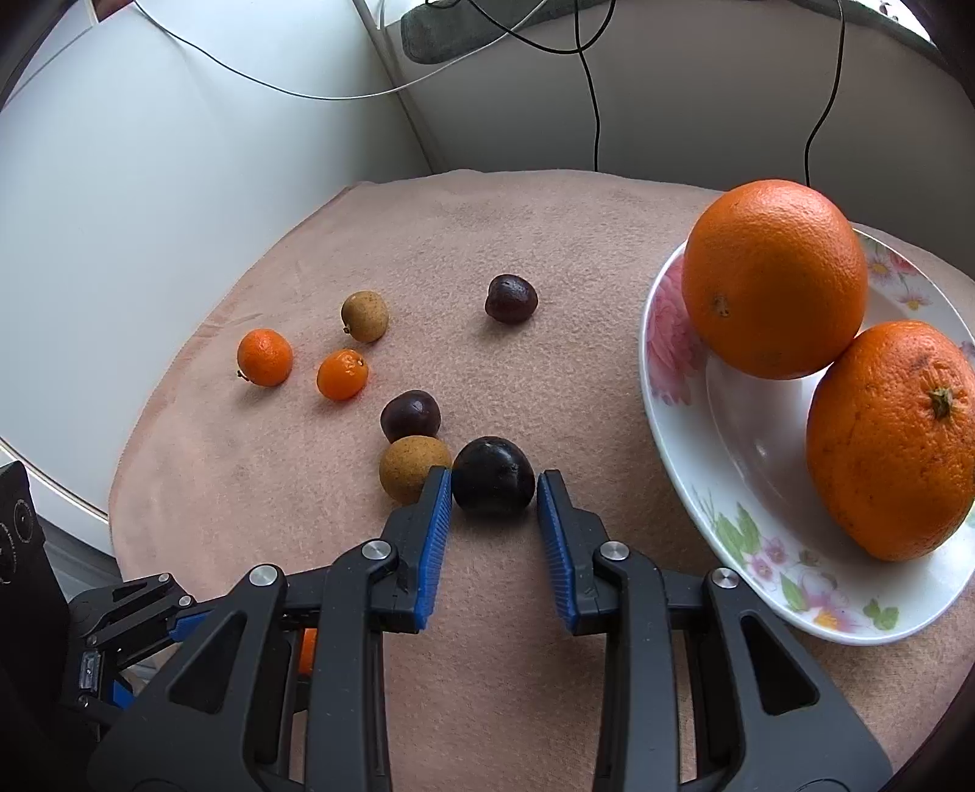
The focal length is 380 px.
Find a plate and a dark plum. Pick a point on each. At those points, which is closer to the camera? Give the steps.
Plate: pixel (689, 439), depth ~ 9.4 cm
Dark plum: pixel (494, 477), depth ~ 11.4 cm
Comparison: 9.4 < 11.4
Closer to the camera: plate
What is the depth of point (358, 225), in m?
0.31
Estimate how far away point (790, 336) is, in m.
0.07
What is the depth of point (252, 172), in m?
0.29
